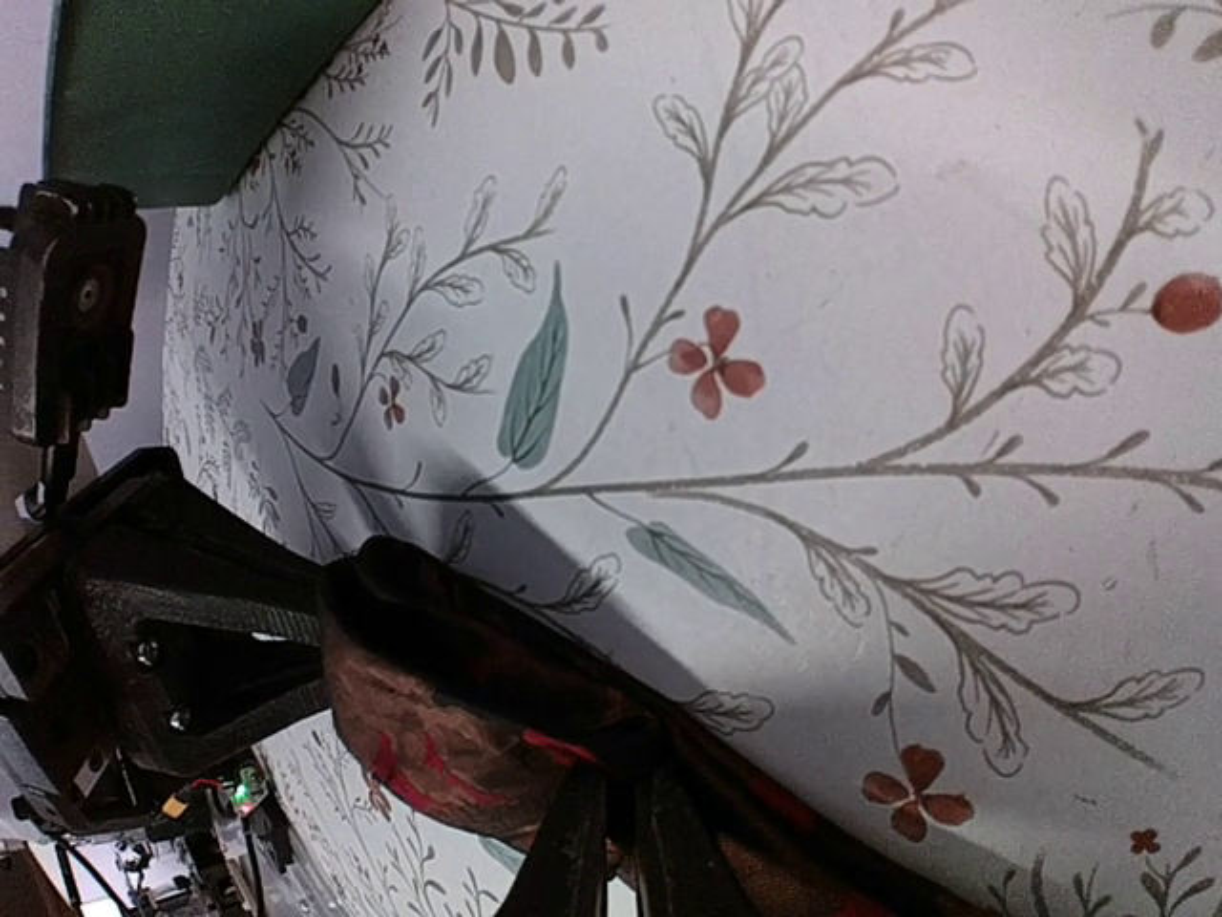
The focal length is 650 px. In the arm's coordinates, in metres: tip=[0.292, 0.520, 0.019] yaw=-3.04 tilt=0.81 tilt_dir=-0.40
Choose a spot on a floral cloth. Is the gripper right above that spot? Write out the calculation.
Floral cloth: at (770, 335)
Where the gripper would land: (654, 769)
Error right in the image ≈ 0.021 m
Error up in the image ≈ 0.067 m
Image right, in the arm's axes = (cos(yaw), sin(yaw)) = (cos(-3.04), sin(-3.04)) = (-0.995, -0.101)
Image up, in the arm's axes = (-sin(yaw), cos(yaw)) = (0.101, -0.995)
Move = error right · image right + error up · image up = 0.021 · (-0.995, -0.101) + 0.067 · (0.101, -0.995) = (-0.014, -0.069) m
Target = tip + move = (0.292, 0.520) + (-0.014, -0.069) = (0.278, 0.451) m
Distance to move = √((-0.014)² + (-0.069)²) = 0.070 m
Lined up (within 0.02 m)? 0.070 ≥ 0.02, so no
